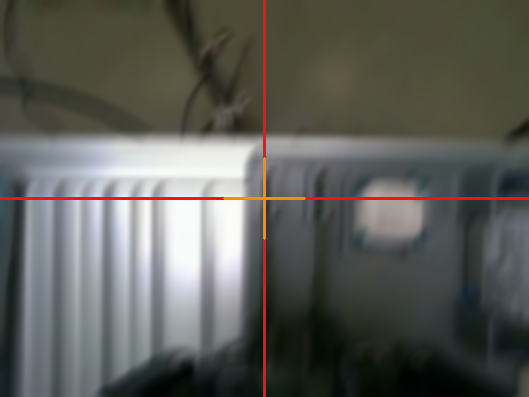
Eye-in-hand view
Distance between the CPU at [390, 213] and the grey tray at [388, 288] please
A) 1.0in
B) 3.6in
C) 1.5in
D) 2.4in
D
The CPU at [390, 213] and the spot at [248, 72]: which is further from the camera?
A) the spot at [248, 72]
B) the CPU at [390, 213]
A
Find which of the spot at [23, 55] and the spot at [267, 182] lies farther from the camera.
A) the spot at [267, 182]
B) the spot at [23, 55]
B
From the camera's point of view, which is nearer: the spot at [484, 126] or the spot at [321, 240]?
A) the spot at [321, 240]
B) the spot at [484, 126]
A
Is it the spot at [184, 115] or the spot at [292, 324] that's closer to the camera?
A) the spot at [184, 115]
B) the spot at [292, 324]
B
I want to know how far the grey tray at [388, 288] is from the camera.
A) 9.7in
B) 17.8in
A
